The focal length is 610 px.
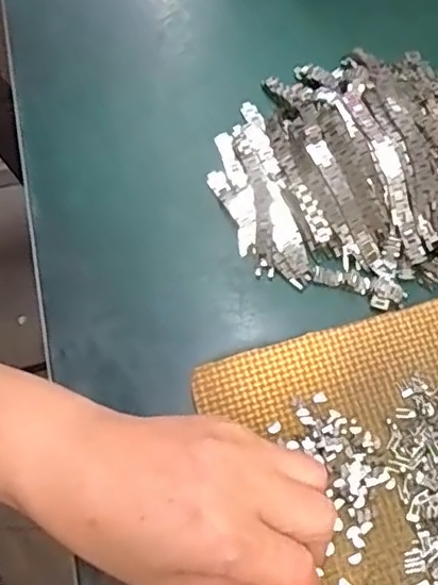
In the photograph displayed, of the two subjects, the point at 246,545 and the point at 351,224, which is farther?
the point at 351,224

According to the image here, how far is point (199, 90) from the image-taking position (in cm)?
44.0

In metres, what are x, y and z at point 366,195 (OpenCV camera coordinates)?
(0.088, -0.058, 0.352)

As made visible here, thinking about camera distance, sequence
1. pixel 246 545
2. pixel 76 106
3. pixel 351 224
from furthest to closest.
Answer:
pixel 76 106 > pixel 351 224 > pixel 246 545

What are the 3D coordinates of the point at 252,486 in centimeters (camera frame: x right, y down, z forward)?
(1.6, 8.2, 26.2)

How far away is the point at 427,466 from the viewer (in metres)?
0.31

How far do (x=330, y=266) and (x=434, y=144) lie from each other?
96 mm

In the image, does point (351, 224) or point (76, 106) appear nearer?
point (351, 224)

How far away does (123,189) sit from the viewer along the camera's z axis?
40.9 cm

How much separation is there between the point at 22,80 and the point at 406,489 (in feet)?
1.19

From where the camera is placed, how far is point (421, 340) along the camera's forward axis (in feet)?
1.12

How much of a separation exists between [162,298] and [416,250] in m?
0.15

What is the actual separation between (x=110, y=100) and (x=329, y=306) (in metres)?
0.21

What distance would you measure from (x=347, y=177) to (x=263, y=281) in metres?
0.08

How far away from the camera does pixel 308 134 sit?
0.37 metres

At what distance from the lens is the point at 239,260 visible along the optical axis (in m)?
0.37

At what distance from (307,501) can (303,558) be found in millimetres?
23

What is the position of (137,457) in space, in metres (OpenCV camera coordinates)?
(-0.031, 0.068, 0.263)

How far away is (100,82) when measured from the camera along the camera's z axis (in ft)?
1.46

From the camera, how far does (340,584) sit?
0.974ft

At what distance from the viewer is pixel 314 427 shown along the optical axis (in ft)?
1.06

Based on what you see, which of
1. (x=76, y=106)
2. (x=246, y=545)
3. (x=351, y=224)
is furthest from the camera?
(x=76, y=106)
